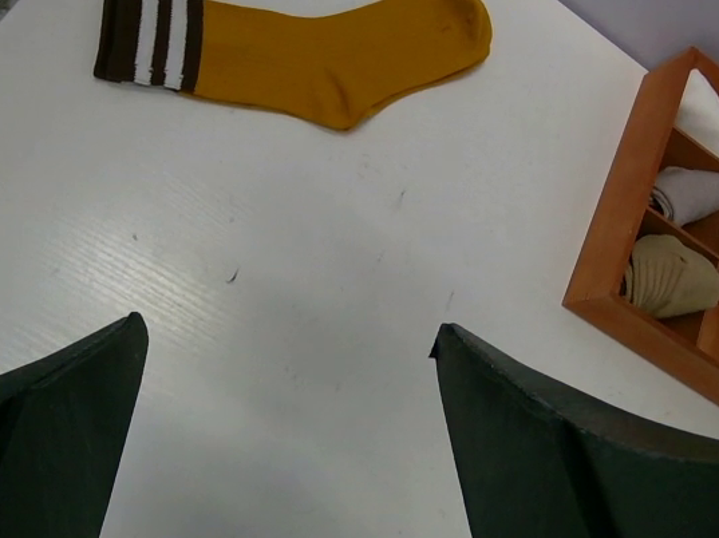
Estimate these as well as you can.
**With the camera turned upside down around its lens axis, which side of the striped cuff located at (150, 40) would the sock located at (330, 70) be on, left or right?**
left

**To close the gap between the striped cuff located at (150, 40) and the sock located at (330, 70) by moving only the striped cuff located at (150, 40), which way should the arm slide it in the image, left or right?**
right

